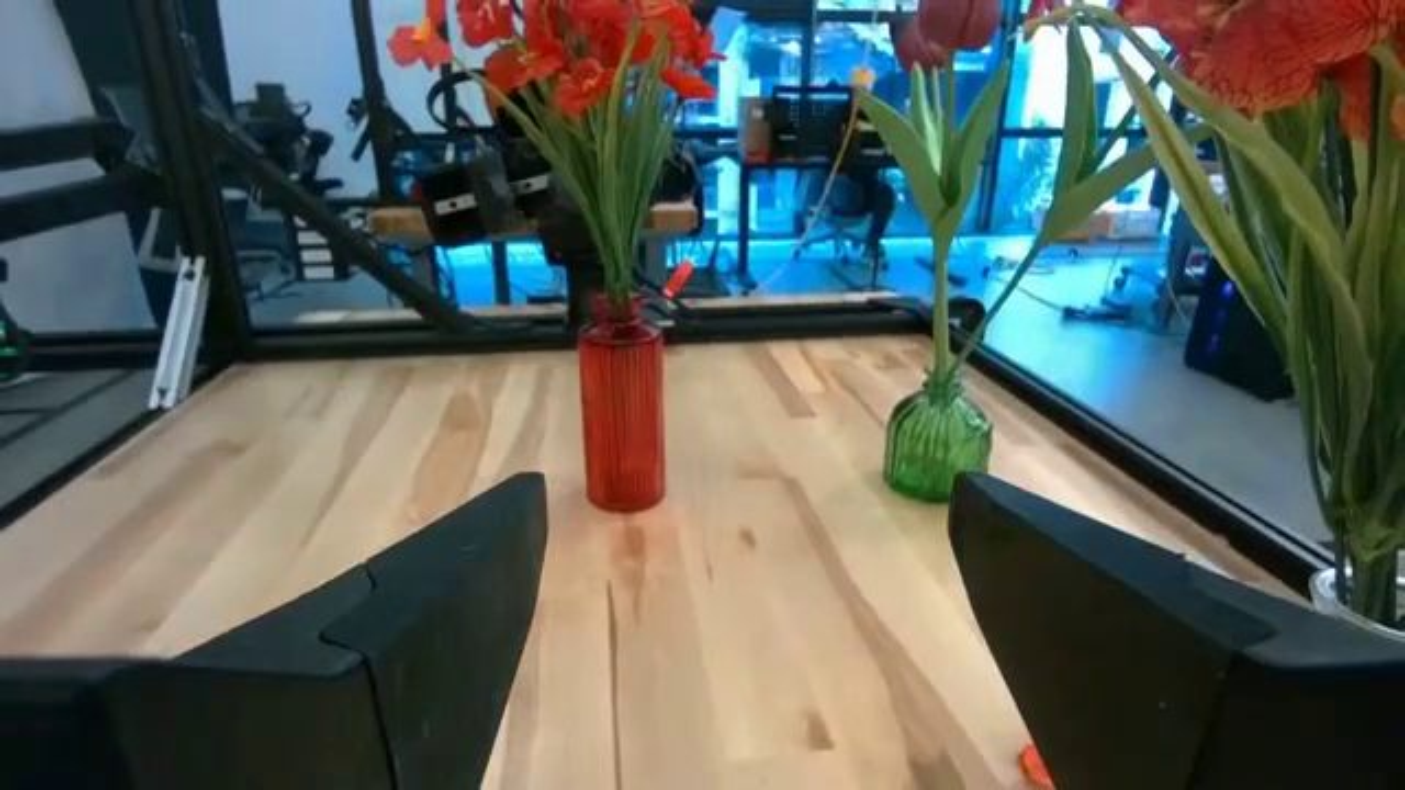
With sorted(objs, key=lambda o: -o.x), would the green vase at (938, 426) appear after or before a detection at the image's centre column?
=> before
Camera's view: is leftward or rightward the way to push the bloom at (587, 80) so it ends up touching the green vase at (938, 426)?
=> rightward
